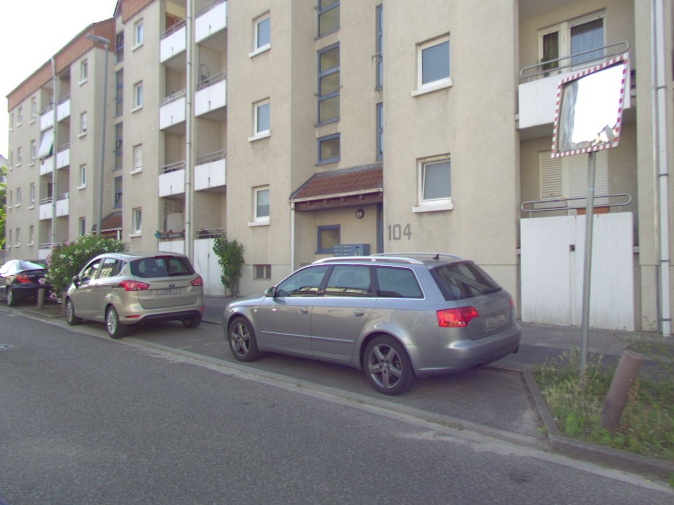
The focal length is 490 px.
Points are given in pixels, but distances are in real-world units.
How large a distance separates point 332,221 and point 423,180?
4.06 metres

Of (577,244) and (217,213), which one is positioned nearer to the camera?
(577,244)

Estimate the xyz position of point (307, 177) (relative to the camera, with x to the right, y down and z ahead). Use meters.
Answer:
(-0.90, -2.28, 15.41)

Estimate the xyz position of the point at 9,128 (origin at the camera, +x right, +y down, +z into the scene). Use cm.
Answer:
(-2423, -896, 3791)

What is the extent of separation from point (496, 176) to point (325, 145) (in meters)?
7.29

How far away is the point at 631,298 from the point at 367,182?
278 inches

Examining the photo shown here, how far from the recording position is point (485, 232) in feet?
33.9

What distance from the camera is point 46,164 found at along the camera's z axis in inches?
1243

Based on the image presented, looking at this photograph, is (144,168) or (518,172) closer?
(518,172)

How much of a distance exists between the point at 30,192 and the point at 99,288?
29190 millimetres

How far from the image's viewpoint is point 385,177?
483 inches

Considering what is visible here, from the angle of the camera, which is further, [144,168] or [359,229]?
[144,168]

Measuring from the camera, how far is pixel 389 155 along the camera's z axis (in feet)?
40.1

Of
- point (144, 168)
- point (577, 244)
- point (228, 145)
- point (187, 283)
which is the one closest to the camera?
point (577, 244)

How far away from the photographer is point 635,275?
328 inches

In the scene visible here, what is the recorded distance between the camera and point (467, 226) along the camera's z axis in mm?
10619

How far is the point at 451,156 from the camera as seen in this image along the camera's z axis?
1097 centimetres

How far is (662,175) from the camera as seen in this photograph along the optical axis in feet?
26.2

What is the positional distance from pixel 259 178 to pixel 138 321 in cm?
787

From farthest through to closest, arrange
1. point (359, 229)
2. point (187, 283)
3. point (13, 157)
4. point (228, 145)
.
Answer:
point (13, 157), point (228, 145), point (359, 229), point (187, 283)

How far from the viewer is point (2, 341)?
380 inches

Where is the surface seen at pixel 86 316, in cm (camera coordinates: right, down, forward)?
(-499, 125, 1022)

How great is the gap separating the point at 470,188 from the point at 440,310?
6.34m
